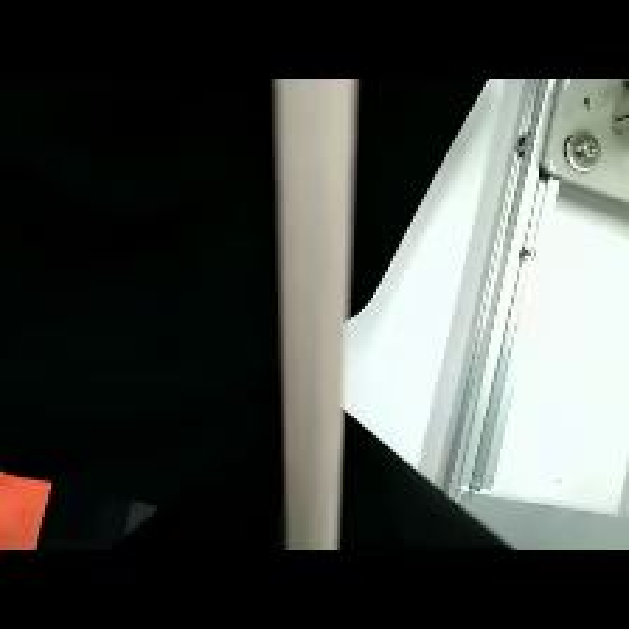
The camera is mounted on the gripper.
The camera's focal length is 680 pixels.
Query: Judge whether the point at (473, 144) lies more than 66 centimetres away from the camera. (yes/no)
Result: no
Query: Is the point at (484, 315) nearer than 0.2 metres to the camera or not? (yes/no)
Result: no
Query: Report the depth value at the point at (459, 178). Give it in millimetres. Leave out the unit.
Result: 330
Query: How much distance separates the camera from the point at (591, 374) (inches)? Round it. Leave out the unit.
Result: 14
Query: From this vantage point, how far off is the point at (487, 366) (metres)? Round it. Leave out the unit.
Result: 0.34
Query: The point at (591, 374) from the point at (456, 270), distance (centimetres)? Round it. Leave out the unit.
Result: 10
